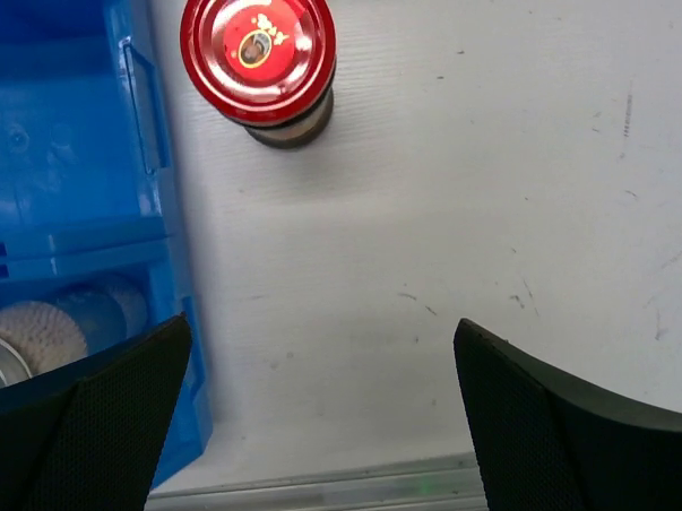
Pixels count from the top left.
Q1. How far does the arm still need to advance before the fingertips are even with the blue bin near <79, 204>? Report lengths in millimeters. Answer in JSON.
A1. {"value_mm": 164}

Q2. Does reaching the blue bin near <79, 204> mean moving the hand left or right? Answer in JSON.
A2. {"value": "left"}

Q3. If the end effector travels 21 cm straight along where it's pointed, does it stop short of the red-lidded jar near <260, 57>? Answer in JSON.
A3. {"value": false}

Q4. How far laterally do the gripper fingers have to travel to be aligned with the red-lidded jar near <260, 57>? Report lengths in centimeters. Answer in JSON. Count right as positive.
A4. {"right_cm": -2.8}

